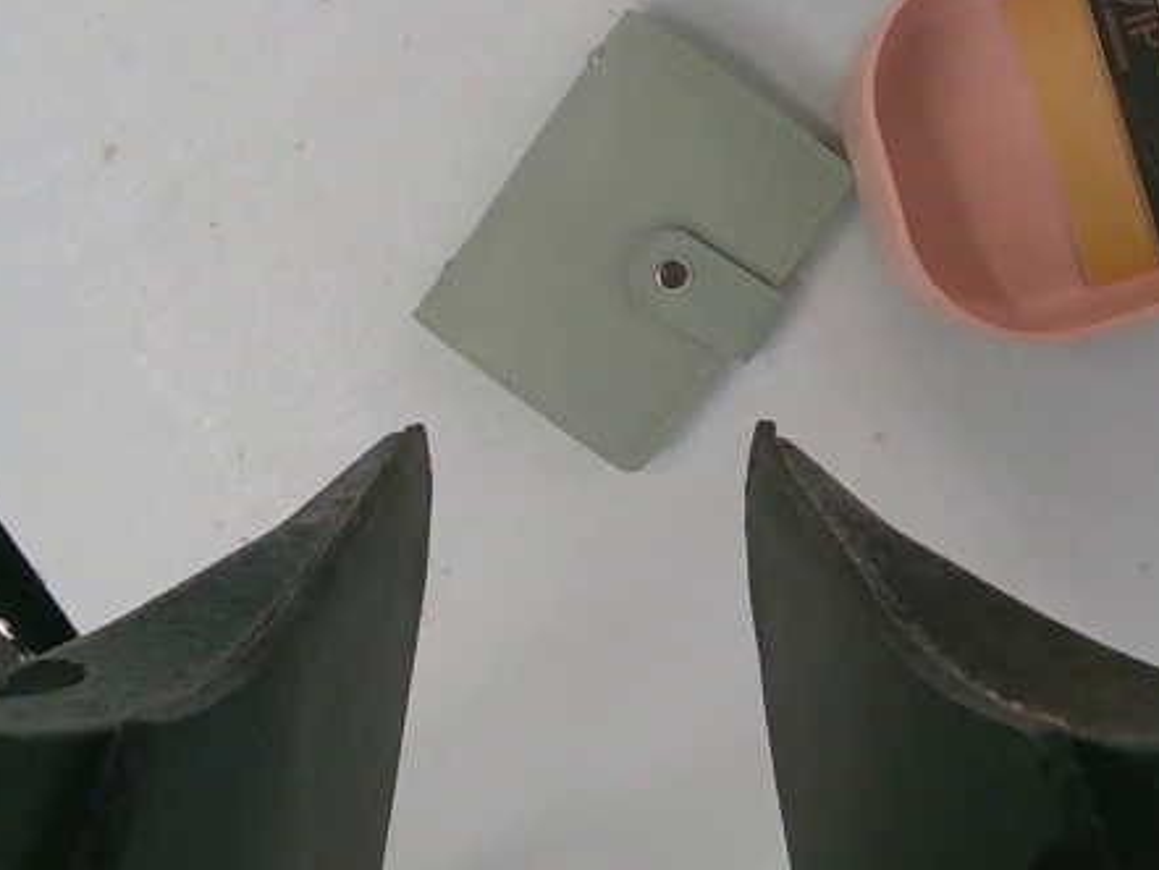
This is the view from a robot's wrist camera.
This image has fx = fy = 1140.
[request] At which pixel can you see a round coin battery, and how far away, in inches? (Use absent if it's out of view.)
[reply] absent
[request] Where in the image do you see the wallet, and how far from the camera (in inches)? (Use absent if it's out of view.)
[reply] <596, 431>, 12.2in
